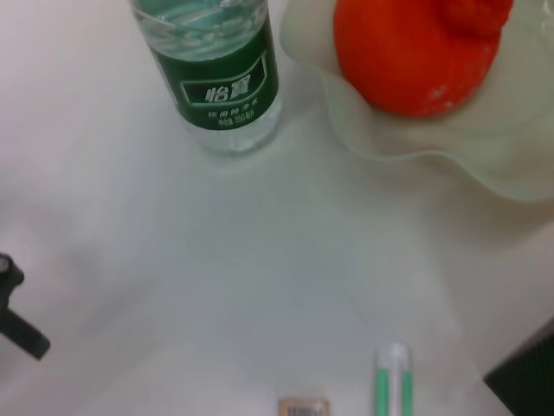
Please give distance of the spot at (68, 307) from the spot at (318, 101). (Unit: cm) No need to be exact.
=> About 18cm.
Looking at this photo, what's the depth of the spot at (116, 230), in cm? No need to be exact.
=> About 29cm.
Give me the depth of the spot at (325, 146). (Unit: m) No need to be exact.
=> About 0.30m.
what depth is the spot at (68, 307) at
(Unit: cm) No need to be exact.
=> About 27cm.
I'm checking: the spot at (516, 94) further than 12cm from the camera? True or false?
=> True.
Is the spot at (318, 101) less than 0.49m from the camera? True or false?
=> True.
